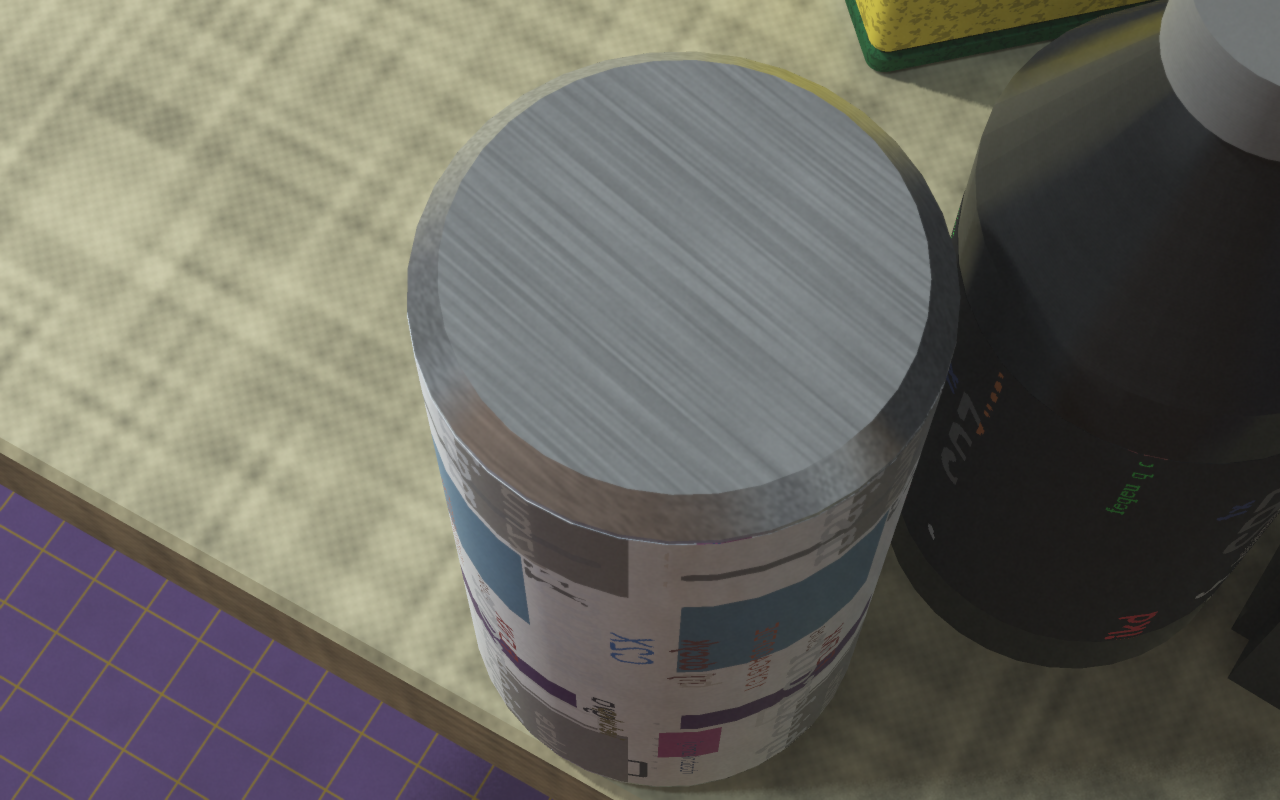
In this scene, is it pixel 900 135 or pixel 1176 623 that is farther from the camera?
pixel 900 135

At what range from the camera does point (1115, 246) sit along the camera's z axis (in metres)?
0.240

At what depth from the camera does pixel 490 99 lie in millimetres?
388

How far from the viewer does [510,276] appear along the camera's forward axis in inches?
9.21

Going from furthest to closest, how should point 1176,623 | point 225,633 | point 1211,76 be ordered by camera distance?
point 225,633
point 1176,623
point 1211,76

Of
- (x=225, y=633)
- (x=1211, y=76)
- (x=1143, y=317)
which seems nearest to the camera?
(x=1211, y=76)

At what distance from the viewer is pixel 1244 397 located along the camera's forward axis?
24.4 cm

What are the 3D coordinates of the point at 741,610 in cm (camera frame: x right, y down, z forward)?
(1.3, 2.6, 24.9)

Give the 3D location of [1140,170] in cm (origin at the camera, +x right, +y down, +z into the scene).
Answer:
(5.9, -2.7, 23.5)

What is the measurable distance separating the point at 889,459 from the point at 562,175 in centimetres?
5.2

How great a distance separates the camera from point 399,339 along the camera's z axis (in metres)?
0.367

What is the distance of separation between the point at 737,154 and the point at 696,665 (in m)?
0.070

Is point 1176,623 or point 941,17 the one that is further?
point 941,17

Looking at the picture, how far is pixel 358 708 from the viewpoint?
100.1 cm

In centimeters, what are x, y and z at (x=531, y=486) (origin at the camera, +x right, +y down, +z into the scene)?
(-1.2, 1.0, 22.6)

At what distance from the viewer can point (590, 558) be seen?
235 mm

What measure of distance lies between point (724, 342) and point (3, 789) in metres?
0.842

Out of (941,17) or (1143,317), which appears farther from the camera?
(941,17)

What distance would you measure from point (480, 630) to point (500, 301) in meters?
0.091

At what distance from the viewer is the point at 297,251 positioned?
0.374 metres

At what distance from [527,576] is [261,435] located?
119 mm

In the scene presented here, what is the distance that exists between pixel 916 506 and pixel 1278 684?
0.222 feet

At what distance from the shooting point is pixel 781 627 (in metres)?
0.261
